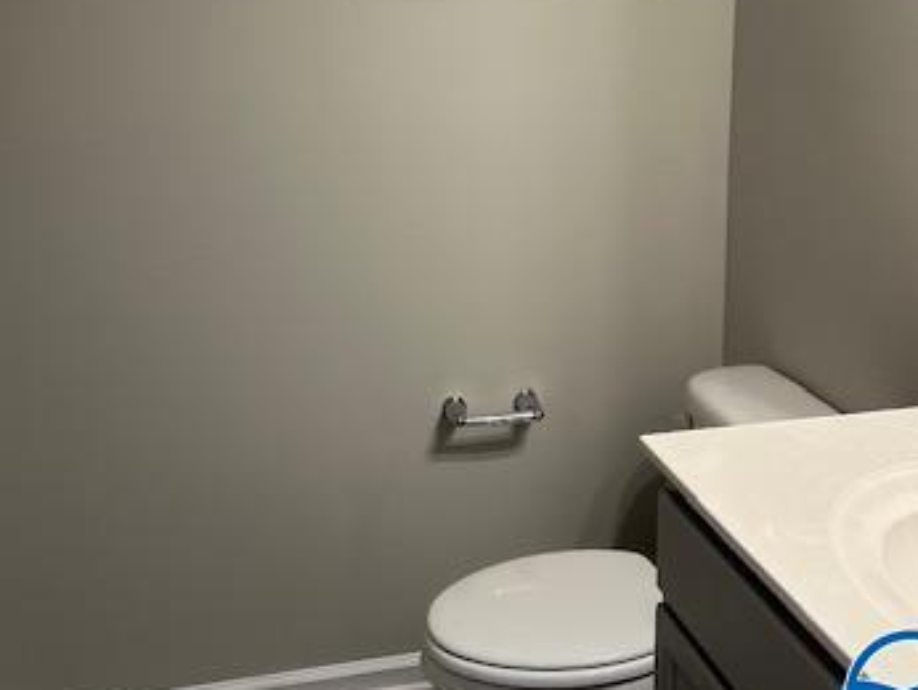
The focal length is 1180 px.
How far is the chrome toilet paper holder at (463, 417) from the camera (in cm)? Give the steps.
Edges: (439, 415), (543, 407)
Actual span ≈ 20.2 cm
Apparent span = √((543 - 439)² + (415 - 407)²) = 104 px
Distance from the camera = focal length × actual span / apparent span = 1180 × 20.2 / 104 = 229.2 cm
